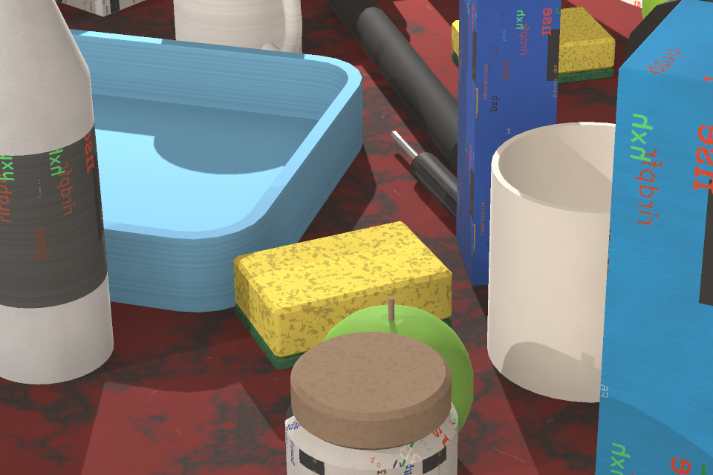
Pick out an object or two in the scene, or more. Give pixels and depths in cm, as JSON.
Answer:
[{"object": "sponge", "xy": [334, 286], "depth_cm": 85.6}]

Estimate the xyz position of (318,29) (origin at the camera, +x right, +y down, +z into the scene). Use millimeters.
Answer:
(-24, -135, 1213)

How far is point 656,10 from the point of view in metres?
0.85

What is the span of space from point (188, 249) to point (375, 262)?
0.09m

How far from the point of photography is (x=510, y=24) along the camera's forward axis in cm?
85.4

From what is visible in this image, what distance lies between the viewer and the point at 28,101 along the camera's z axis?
78.1 cm

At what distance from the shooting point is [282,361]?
0.85m

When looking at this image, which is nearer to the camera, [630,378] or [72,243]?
[630,378]

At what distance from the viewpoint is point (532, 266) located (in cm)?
80.6

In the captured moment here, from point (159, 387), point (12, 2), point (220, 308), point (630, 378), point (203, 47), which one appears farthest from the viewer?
point (203, 47)

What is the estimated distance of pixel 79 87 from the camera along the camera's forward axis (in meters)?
0.80

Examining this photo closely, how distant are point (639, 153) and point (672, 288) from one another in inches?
2.06

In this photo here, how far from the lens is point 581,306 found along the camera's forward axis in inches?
31.65

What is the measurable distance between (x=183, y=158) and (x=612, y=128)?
282mm

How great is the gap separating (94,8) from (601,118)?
1.181ft

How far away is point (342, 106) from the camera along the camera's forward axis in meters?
1.01

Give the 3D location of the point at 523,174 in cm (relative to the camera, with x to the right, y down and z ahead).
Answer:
(7.7, -2.9, 85.8)

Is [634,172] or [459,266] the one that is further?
[459,266]
